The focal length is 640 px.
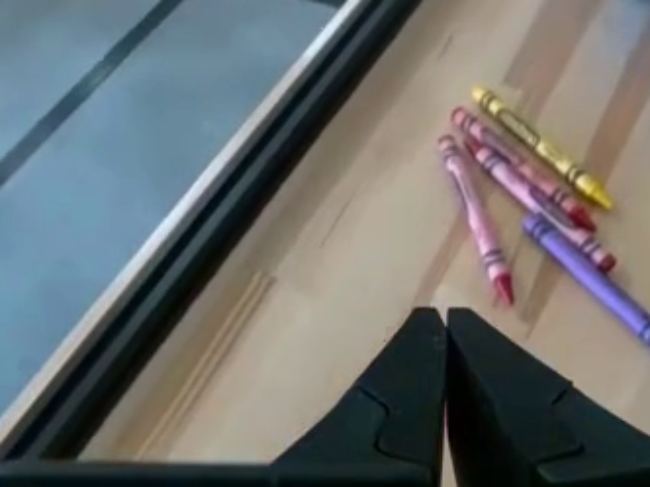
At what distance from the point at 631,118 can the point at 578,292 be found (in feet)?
0.32

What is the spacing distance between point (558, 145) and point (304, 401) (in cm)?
16.5

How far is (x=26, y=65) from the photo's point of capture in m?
1.95

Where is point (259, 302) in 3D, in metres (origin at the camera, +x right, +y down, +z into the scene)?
(-0.028, 0.026, 0.288)

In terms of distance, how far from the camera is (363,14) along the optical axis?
1.135ft

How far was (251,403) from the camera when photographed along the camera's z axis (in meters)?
0.26

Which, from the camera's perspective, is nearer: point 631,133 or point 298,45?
point 631,133

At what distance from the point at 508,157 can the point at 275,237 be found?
115mm

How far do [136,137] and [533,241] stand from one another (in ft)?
5.02

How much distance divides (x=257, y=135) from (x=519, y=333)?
159mm

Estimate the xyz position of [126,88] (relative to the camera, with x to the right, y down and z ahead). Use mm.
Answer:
(-536, -422, 1779)

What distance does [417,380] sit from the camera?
0.07m

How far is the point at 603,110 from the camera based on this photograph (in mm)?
294

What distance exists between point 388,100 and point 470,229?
9.2cm

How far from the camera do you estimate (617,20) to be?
12.66 inches

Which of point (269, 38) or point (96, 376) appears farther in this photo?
point (269, 38)

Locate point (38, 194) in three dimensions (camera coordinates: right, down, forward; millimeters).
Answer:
(-704, -122, 1643)

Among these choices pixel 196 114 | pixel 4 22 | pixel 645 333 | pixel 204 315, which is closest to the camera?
pixel 645 333

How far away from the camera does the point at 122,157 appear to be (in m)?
1.64

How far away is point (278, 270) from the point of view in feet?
0.96

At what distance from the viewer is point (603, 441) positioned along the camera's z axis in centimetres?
5.9

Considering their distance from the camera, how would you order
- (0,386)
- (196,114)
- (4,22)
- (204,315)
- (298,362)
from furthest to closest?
(4,22)
(196,114)
(0,386)
(204,315)
(298,362)

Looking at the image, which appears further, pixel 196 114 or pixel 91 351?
pixel 196 114
